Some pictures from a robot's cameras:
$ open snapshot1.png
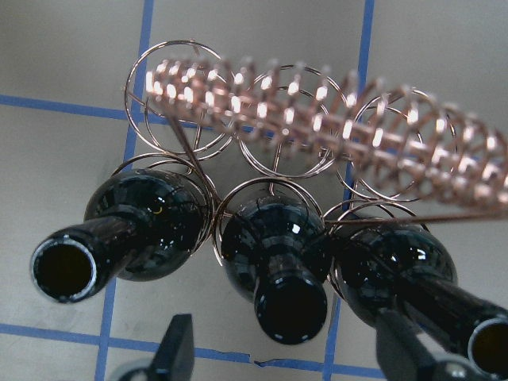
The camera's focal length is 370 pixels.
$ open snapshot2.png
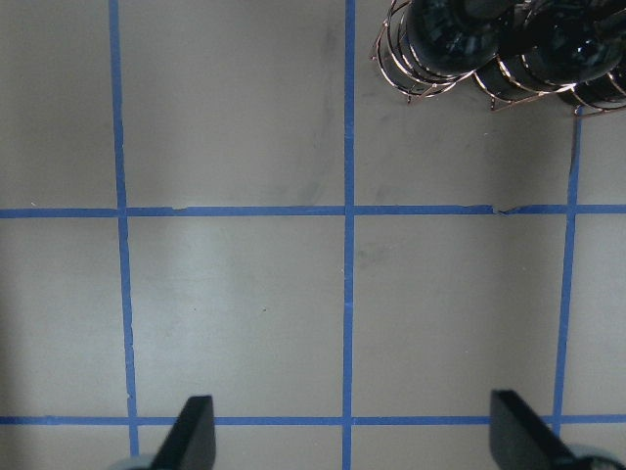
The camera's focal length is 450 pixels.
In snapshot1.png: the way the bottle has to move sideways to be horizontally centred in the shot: right.
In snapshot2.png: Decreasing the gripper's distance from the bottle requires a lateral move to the right.
